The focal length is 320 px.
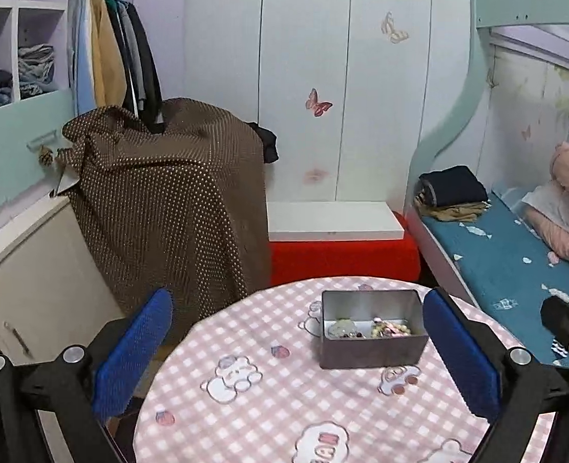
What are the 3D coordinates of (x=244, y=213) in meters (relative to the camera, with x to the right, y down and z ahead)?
(-0.122, -0.054, 0.957)

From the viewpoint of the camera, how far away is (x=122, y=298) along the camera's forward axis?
981mm

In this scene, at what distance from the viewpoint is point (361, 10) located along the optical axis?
1.112 metres

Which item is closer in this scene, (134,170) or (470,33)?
(134,170)

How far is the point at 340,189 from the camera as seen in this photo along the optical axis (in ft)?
5.096

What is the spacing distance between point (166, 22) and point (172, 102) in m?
0.379

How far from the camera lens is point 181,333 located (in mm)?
974

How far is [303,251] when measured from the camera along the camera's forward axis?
4.307 feet

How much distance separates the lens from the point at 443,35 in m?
1.131

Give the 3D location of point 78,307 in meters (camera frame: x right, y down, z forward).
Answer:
(-0.616, 0.242, 0.780)

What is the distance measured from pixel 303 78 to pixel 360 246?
30.82 inches

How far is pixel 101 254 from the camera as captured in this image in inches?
34.59

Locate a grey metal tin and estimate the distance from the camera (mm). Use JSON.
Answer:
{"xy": [372, 350], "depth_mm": 366}

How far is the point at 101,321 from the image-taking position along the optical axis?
89.8cm

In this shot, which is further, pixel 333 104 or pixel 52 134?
pixel 333 104

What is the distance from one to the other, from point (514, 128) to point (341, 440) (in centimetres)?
176.0

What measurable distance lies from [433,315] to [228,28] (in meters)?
1.437

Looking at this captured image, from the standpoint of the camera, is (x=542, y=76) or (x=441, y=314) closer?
(x=441, y=314)

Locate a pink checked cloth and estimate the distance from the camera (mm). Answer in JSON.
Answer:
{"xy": [256, 414], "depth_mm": 339}

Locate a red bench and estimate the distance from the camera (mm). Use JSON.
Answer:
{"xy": [343, 255], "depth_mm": 1323}
